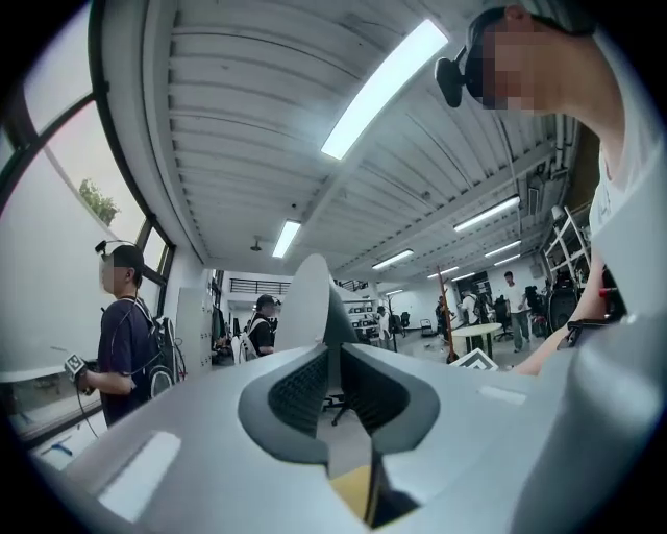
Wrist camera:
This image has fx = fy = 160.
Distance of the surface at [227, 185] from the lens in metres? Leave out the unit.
1.62
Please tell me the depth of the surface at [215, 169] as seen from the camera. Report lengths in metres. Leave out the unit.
1.38
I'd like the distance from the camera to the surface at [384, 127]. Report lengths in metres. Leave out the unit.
1.15
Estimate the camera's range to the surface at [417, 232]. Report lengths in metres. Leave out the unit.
2.77
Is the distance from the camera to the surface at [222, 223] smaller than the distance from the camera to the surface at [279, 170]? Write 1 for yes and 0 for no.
0
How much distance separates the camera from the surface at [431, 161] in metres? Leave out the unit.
1.51
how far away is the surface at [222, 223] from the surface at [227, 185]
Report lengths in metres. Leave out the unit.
0.93
